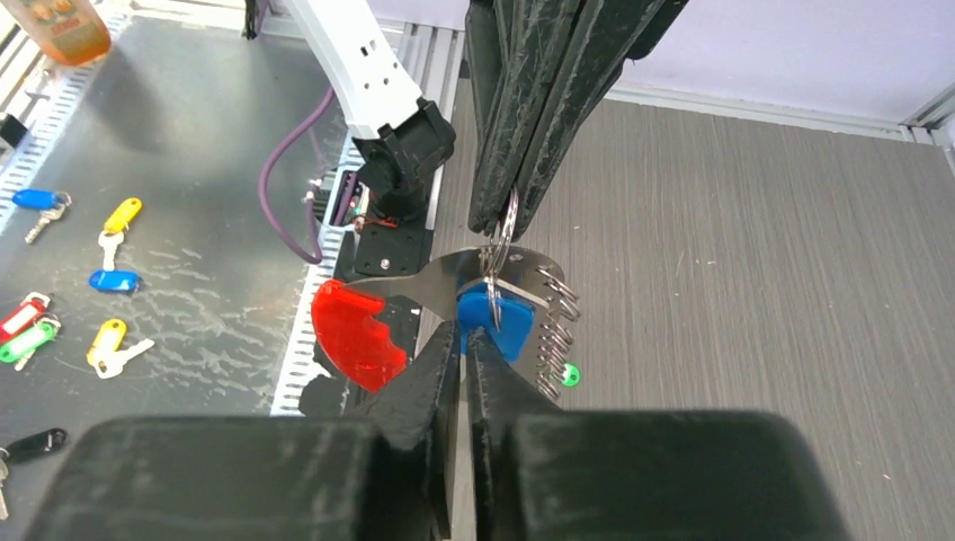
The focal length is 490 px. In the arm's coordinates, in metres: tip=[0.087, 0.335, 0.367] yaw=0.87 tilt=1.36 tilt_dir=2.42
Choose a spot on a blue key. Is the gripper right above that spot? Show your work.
Blue key: at (508, 317)
Where the gripper would land: (461, 335)
Gap right in the picture ≈ 0.011 m
Gap up in the picture ≈ 0.000 m
Picture right, in the arm's axes = (cos(yaw), sin(yaw)) = (cos(0.87), sin(0.87)) = (0.645, 0.764)
Picture up, in the arm's axes = (-sin(yaw), cos(yaw)) = (-0.764, 0.645)
Move = gap right * picture right + gap up * picture up = 0.011 * (0.645, 0.764) + 0.000 * (-0.764, 0.645) = (0.007, 0.008) m
New position = tip + move = (0.087, 0.335) + (0.007, 0.008) = (0.094, 0.343) m
Length of the move = sqrt(0.007^2 + 0.008^2) = 0.011 m
Lined up (within 0.02 m)? 0.011 < 0.02, so yes
